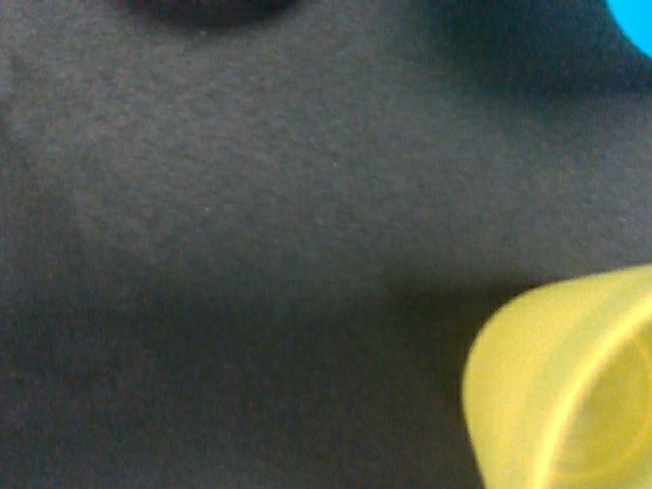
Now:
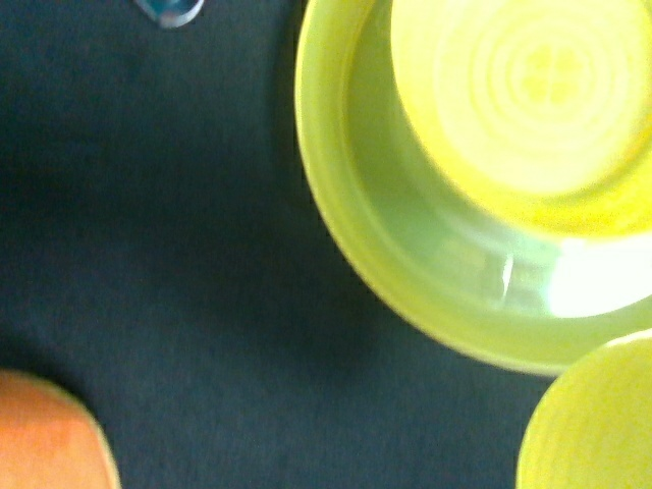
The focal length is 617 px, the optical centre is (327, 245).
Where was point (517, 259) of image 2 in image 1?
out of view
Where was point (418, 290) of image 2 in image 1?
out of view
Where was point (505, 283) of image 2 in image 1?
out of view
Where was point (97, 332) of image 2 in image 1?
out of view
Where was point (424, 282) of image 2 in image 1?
out of view
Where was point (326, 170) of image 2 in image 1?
out of view
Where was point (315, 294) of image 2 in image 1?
out of view
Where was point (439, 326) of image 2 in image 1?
out of view
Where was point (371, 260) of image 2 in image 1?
out of view
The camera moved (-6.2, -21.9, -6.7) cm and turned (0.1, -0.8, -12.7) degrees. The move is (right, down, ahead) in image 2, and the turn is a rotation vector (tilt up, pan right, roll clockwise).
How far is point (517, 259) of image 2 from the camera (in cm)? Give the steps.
Match in image 1: out of view, so can't triangulate
Estimated depth ≈ 22.6 cm
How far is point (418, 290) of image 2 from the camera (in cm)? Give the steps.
Match in image 1: out of view, so can't triangulate
Estimated depth ≈ 22.1 cm
